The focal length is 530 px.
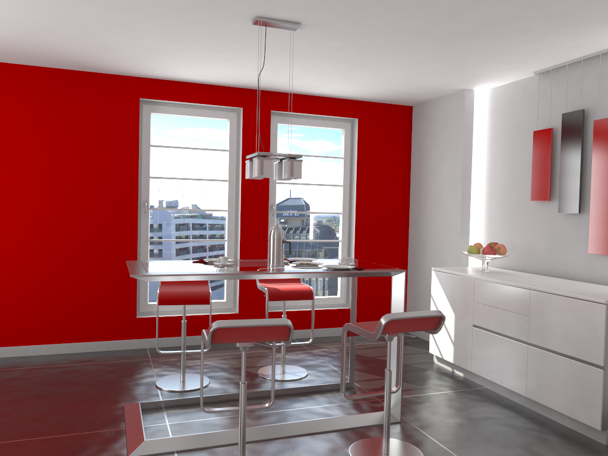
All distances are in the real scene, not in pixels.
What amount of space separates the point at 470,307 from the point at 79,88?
3.96 m

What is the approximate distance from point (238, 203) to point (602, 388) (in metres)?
3.58

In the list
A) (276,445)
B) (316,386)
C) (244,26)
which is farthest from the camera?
(316,386)

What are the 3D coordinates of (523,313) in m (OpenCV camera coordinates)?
(1.56, 0.61, 3.75)

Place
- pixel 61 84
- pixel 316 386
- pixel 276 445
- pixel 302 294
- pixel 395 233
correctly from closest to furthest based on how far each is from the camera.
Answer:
1. pixel 276 445
2. pixel 316 386
3. pixel 302 294
4. pixel 61 84
5. pixel 395 233

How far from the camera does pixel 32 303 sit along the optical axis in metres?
4.76

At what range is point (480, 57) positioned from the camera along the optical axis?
4.11m

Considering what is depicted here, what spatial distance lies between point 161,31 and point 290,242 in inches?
68.6

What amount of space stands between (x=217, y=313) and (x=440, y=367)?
7.35ft

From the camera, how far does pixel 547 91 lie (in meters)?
4.44

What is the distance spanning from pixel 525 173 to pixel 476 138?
2.59 feet

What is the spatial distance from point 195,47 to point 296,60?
0.83 meters

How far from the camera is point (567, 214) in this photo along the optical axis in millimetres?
4231

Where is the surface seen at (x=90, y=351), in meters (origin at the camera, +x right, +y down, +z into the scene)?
(-2.00, 1.16, 4.92)

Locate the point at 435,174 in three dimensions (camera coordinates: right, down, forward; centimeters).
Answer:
(140, -57, 560)

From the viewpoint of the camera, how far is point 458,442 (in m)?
3.16

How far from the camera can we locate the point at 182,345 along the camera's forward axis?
4.10m

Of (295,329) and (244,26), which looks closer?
(244,26)

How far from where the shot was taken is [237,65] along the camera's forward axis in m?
4.50

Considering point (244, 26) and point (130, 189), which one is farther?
point (130, 189)

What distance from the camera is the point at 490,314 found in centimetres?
408

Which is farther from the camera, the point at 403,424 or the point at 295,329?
the point at 295,329

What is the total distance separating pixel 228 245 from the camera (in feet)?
17.9
